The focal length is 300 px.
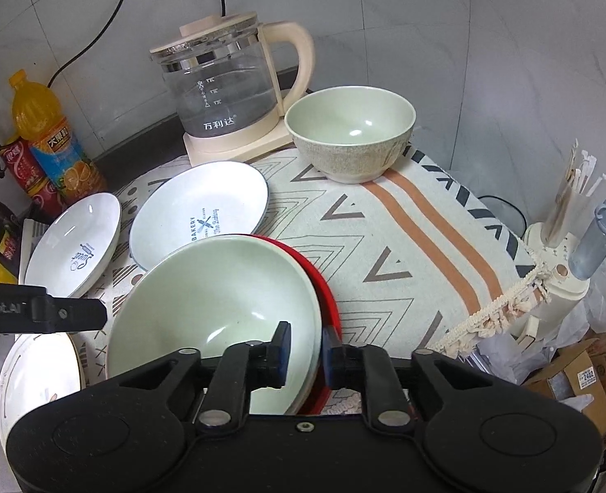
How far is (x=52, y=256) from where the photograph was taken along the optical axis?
0.354 meters

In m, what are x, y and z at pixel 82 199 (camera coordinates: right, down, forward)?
(-0.349, -0.077, 0.388)

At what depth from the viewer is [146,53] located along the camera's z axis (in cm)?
39.0

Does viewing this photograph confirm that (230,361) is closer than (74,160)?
Yes

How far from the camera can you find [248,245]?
0.194m

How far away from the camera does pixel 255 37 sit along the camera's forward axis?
1.034 feet

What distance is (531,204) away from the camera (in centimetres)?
74.2

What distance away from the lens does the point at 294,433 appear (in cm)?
5.2

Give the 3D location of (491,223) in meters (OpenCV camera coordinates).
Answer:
(0.204, -0.026, 0.286)

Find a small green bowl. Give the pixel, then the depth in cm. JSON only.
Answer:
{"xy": [349, 134], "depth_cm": 38.8}

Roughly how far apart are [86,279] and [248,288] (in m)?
0.237

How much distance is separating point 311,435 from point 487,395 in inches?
1.67

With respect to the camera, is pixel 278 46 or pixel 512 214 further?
pixel 512 214

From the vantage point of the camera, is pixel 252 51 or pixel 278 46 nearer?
pixel 252 51

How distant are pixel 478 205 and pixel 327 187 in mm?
180

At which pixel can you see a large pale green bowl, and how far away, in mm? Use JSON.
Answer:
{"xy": [214, 302], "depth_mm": 209}

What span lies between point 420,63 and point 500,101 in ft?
0.883

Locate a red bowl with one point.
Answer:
(329, 297)

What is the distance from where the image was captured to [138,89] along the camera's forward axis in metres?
0.426

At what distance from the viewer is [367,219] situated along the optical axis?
314mm
